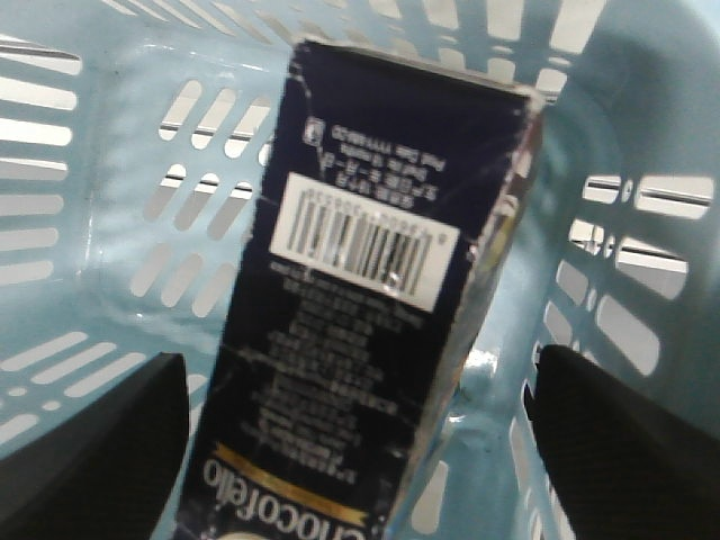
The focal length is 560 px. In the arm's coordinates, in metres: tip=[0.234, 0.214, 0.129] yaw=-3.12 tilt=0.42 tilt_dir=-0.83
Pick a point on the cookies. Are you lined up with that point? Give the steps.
Cookies: pixel (371, 303)
Where the gripper would land: (360, 390)
Gap right in the picture ≈ 0.007 m
Gap up in the picture ≈ 0.022 m
Picture right, in the arm's axes = (cos(yaw), sin(yaw)) = (cos(-3.12), sin(-3.12)) = (-1.000, -0.022)
Picture up, in the arm's axes = (-sin(yaw), cos(yaw)) = (0.022, -1.000)
Move = gap right × picture right + gap up × picture up = 0.007 × (-1.000, -0.022) + 0.022 × (0.022, -1.000) = (-0.007, -0.022) m
New position = tip + move = (0.234, 0.214) + (-0.007, -0.022) = (0.227, 0.192) m
Distance to move = √((-0.007)² + (-0.022)²) = 0.023 m
Lined up (within 0.02 m)? 0.023 ≥ 0.02, so no
